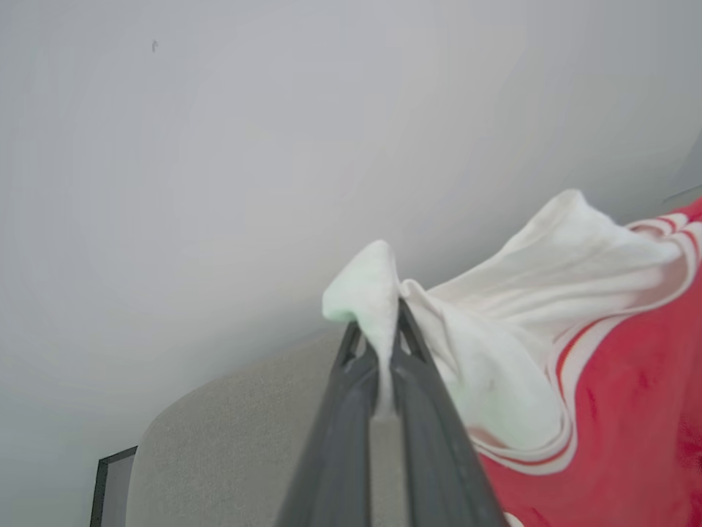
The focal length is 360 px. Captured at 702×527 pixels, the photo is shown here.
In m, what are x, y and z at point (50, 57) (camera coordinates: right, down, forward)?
(-0.234, -0.160, 0.283)

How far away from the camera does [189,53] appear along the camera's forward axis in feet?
0.983

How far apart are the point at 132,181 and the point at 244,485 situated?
33.4 cm

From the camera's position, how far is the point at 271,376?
46.9 cm

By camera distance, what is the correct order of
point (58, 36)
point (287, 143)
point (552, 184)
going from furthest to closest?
point (552, 184) → point (287, 143) → point (58, 36)

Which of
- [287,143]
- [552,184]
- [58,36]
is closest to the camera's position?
[58,36]

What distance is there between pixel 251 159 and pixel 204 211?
0.275ft

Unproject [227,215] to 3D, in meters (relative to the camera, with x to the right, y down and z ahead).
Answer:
(-0.139, -0.055, 0.419)

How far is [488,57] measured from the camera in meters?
0.352

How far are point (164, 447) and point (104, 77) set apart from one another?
1.352 ft

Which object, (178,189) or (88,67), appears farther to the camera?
(178,189)

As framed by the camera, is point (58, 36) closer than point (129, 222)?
Yes

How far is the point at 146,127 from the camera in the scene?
1.097 ft

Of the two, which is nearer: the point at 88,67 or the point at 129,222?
the point at 88,67

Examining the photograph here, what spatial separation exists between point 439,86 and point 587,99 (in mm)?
213

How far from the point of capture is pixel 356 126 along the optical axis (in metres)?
0.375

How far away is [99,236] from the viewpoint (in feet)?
1.316

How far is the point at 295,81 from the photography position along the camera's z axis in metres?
0.332

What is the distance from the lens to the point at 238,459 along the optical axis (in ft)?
1.365

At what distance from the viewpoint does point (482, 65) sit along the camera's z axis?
356 mm

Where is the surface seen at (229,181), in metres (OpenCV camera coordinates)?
(-0.127, -0.087, 0.389)

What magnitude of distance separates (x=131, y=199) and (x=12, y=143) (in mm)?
101

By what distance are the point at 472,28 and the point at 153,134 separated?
12.55 inches
